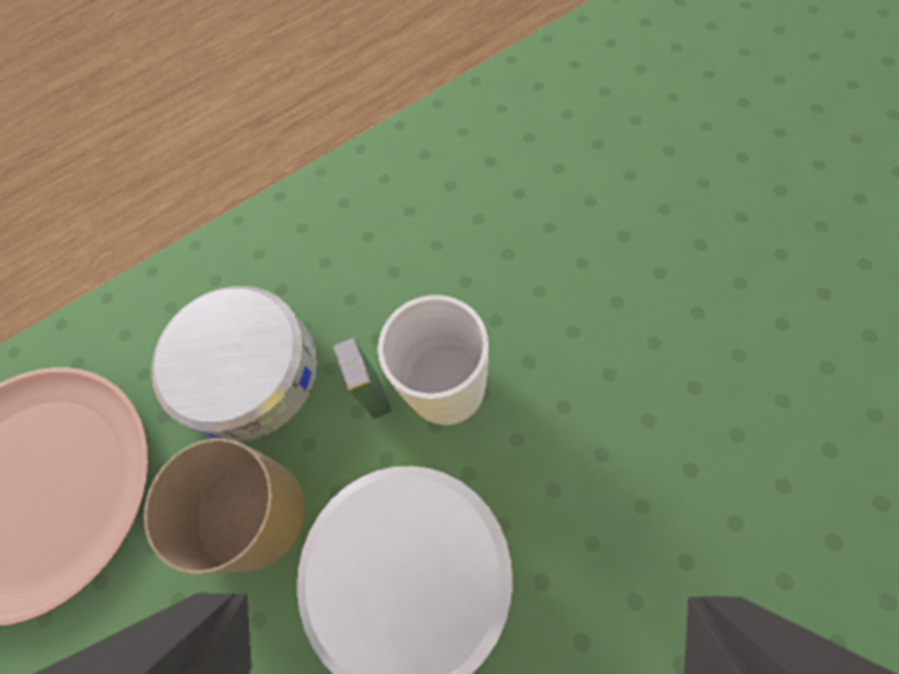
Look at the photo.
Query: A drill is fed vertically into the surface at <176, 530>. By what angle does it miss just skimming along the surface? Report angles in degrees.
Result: approximately 1°
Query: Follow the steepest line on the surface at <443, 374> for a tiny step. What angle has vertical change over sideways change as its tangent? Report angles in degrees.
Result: approximately 0°
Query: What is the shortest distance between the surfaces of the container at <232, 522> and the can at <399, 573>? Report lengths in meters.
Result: approximately 0.039 metres
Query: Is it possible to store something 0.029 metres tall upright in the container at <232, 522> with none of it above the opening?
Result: yes
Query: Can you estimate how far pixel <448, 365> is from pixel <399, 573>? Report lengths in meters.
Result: approximately 0.149 metres
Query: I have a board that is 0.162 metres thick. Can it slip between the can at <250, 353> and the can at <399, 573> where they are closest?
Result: no
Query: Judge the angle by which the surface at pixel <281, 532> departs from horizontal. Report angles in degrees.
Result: approximately 89°
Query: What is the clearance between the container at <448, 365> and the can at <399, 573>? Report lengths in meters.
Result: approximately 0.037 metres
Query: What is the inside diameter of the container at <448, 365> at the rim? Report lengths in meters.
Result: approximately 0.047 metres
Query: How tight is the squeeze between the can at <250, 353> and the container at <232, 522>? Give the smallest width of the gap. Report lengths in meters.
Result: approximately 0.010 metres
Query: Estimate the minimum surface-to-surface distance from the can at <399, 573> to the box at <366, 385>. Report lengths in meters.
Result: approximately 0.052 metres
